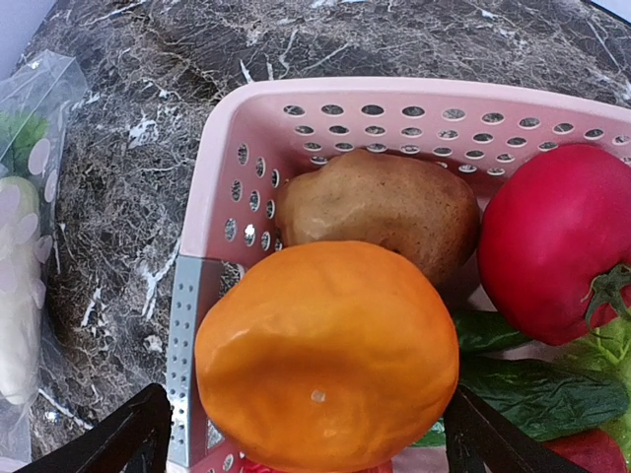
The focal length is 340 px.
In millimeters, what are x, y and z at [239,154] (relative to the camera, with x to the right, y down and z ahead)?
(-26, -31, 124)

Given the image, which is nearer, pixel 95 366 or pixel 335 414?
pixel 335 414

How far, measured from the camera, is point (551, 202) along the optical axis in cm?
9.0

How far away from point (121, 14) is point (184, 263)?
13.54 inches

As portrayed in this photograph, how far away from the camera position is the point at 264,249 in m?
0.15

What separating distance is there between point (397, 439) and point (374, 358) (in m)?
0.03

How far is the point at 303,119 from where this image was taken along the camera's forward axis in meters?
0.13

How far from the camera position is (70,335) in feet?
0.74

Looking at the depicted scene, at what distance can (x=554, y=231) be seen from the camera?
8.8 centimetres

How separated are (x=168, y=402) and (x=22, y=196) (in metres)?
0.21

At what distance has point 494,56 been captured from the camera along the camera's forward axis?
0.571 feet

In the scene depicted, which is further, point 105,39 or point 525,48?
point 105,39

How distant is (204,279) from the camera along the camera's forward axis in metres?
0.11

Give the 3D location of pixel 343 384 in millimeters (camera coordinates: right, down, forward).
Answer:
(10, 38, 81)

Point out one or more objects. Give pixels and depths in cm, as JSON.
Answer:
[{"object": "red tomato", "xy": [552, 236], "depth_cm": 8.8}, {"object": "orange fruit", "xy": [325, 355], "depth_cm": 7.8}, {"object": "pink basket", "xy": [296, 99], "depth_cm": 11.4}]

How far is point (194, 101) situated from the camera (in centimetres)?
22.3

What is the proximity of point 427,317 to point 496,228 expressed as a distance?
57 mm

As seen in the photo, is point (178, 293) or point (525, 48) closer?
point (178, 293)
